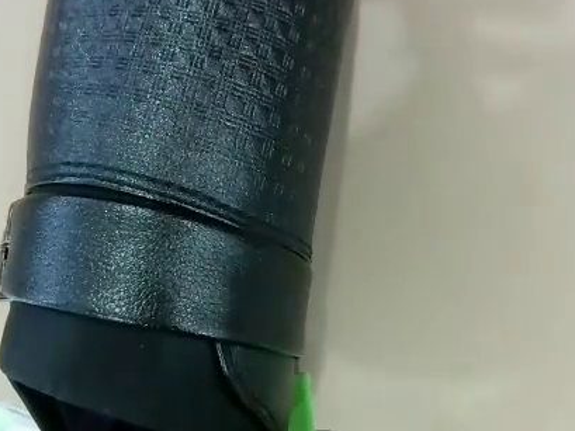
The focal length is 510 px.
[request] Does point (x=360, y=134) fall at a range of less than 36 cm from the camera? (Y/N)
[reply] Y.
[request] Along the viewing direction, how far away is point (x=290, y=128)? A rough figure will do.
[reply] 10 cm.
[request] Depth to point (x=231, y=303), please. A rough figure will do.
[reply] 9 cm.
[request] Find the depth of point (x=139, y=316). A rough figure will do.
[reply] 8 cm.
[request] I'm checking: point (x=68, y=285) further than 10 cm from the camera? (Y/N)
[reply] N.
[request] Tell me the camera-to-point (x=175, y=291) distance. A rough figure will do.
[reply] 8 cm.
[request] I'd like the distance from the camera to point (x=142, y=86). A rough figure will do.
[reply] 9 cm.
